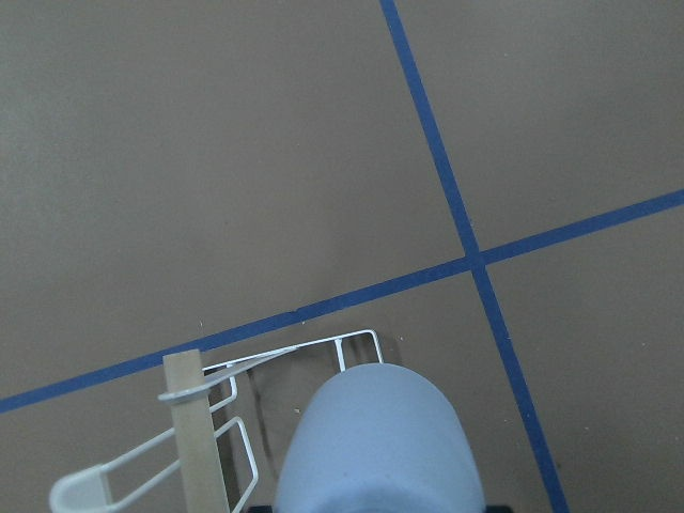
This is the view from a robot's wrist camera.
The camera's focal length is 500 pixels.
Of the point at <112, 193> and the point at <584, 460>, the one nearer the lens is the point at <584, 460>.
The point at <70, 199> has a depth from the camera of 377 mm.
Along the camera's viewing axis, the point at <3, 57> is 395 mm out.
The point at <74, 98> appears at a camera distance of 383 mm.
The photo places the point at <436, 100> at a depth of 346 mm.
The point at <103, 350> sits 364 mm from the camera.
